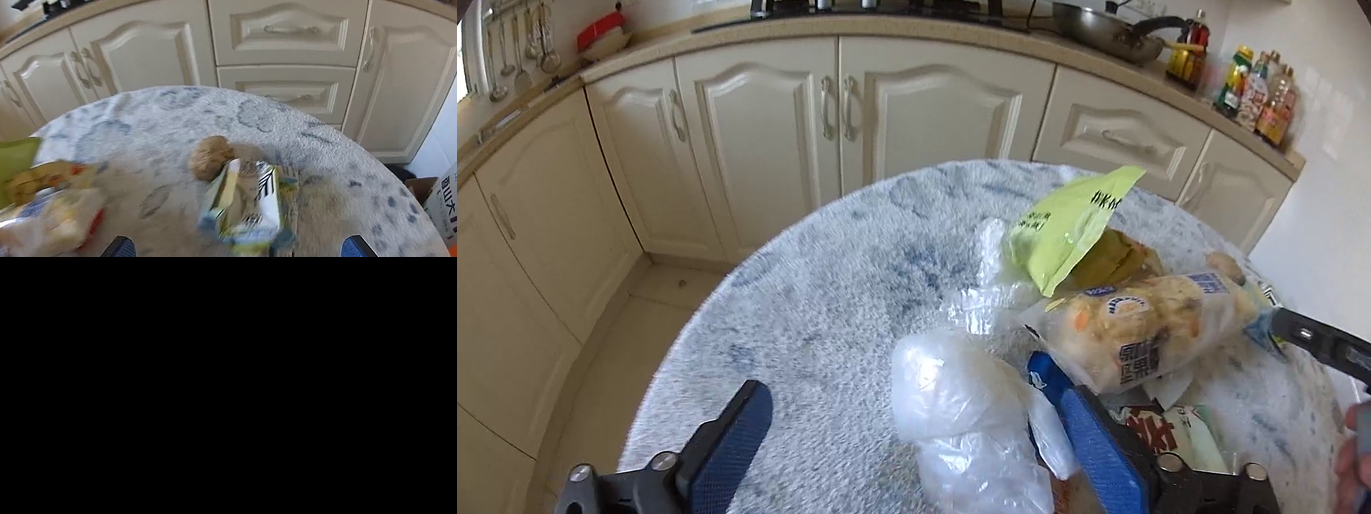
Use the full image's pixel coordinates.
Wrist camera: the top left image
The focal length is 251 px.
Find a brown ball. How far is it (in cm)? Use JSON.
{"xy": [210, 158], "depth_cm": 17.7}
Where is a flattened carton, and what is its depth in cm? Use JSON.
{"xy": [246, 207], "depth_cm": 15.1}
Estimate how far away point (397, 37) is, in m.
0.516
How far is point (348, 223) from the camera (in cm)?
15.9
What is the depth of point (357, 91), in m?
0.683
